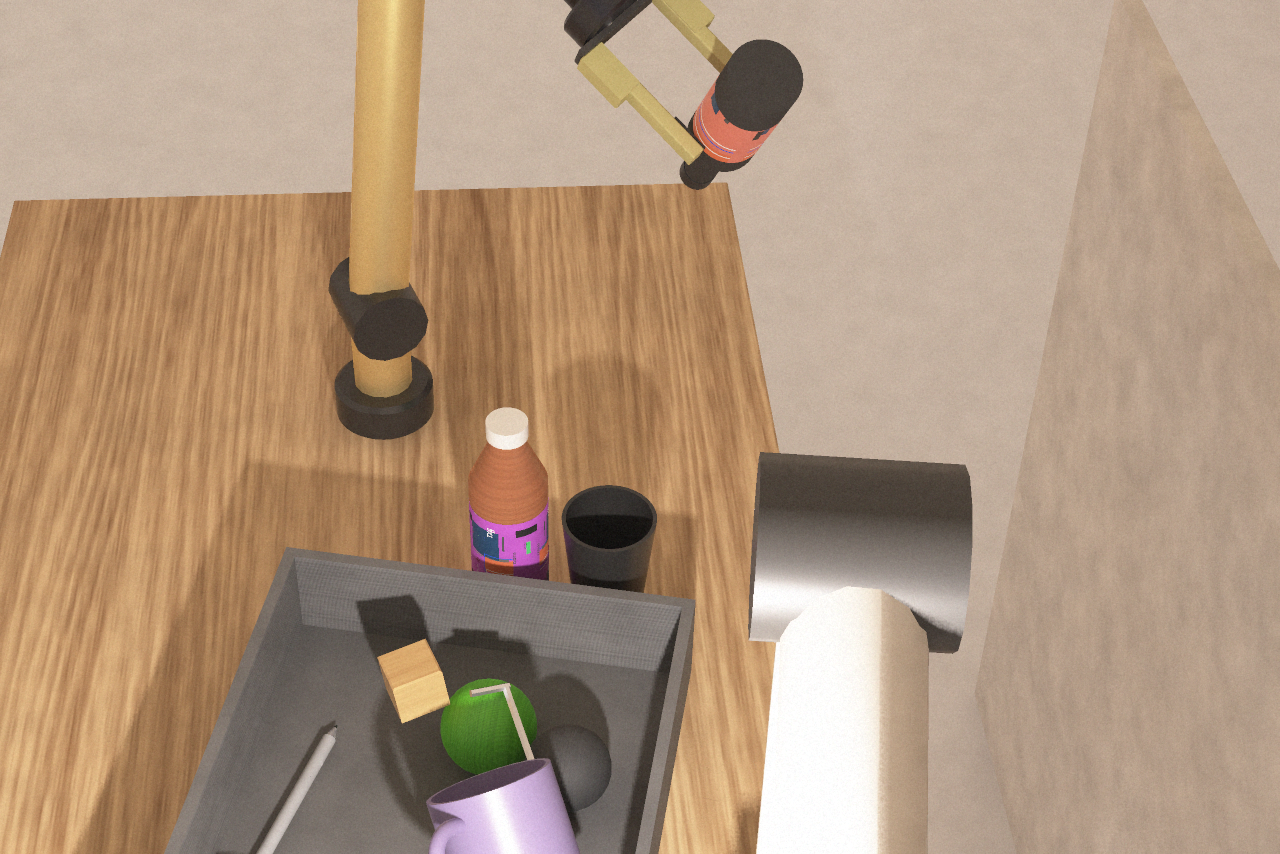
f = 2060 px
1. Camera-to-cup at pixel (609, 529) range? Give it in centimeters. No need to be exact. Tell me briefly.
About 154cm.
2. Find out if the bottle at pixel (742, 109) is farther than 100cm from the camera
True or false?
True
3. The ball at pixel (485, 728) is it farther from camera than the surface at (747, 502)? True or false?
False
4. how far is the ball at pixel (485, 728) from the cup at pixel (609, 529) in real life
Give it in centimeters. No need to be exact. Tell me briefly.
Best guess: 21cm.
